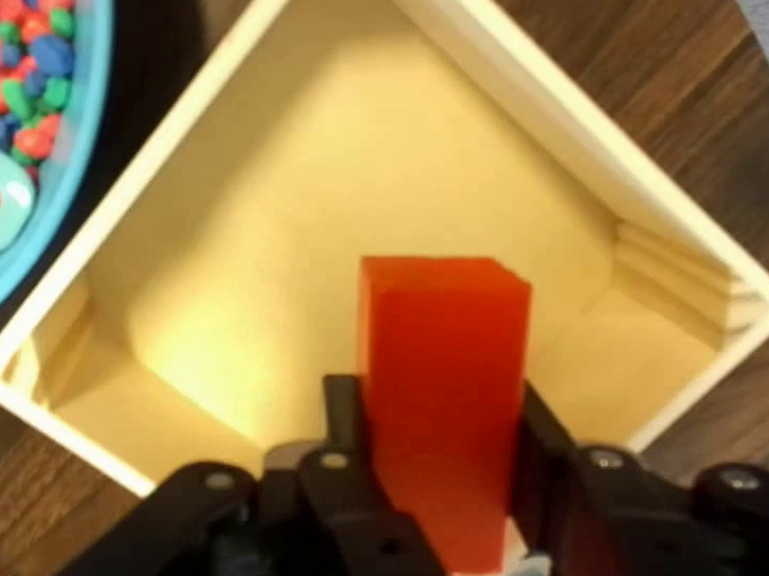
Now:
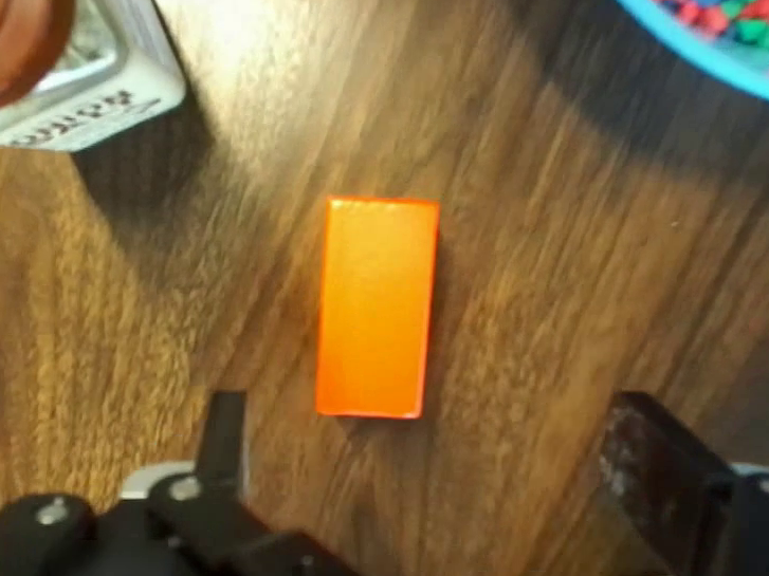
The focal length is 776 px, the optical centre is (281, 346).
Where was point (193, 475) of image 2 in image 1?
on the gripper
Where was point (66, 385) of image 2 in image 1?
out of view
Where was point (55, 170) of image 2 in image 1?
out of view
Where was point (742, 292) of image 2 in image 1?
out of view
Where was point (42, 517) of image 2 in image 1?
on the gripper
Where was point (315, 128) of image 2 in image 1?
out of view
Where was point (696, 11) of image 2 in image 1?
out of view
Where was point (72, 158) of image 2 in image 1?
out of view
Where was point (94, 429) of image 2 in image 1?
out of view
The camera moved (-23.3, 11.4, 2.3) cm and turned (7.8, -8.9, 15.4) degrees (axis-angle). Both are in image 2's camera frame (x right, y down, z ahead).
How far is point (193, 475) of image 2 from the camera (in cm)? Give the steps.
Same point in image 1: it moves with the camera, so can't triangulate
Depth ≈ 12.5 cm
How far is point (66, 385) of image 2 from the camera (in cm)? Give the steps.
Same point in image 1: out of view, so can't triangulate
Depth ≈ 25.0 cm
